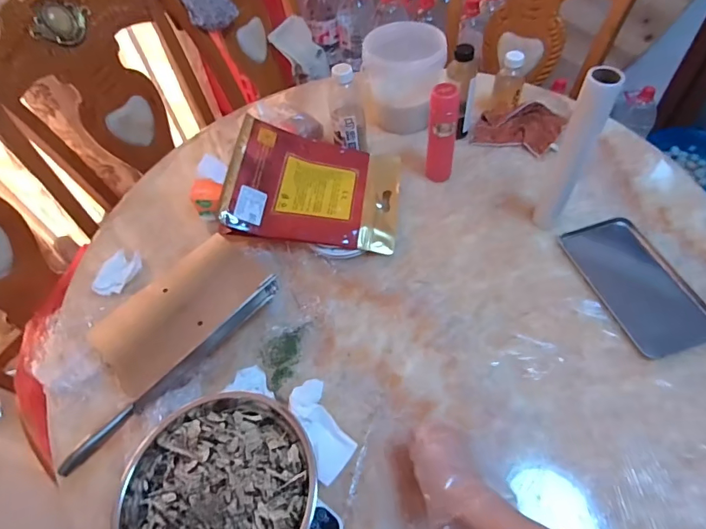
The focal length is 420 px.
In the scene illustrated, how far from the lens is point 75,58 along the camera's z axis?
104.7cm

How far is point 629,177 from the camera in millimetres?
877

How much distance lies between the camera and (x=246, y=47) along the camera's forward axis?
1.413 metres

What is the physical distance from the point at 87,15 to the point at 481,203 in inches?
40.88

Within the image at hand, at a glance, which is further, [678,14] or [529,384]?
[678,14]

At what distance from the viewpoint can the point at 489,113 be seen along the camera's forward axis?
98.0 centimetres

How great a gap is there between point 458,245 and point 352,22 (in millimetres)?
1400

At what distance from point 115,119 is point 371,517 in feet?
3.638

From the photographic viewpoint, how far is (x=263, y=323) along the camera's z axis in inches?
29.48

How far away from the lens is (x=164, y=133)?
50.35 inches

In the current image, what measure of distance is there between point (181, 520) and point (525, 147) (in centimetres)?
92.7

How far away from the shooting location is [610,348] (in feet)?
2.218

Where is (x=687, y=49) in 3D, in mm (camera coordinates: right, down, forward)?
(1286, -826, 1582)

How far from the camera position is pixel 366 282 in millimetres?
785

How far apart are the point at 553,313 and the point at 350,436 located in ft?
1.293

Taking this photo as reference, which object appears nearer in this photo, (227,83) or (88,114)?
(88,114)

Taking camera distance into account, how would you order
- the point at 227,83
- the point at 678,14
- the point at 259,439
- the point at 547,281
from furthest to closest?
the point at 678,14
the point at 227,83
the point at 547,281
the point at 259,439

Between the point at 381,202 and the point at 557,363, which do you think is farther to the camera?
the point at 381,202

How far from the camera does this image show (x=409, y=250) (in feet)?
2.703

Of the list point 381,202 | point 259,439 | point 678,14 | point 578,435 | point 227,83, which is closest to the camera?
point 259,439

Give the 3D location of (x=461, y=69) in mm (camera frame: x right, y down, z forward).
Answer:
(222, -399, 860)

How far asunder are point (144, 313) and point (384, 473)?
0.461 metres

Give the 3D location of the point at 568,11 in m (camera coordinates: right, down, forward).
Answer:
(0.838, -0.984, 1.621)
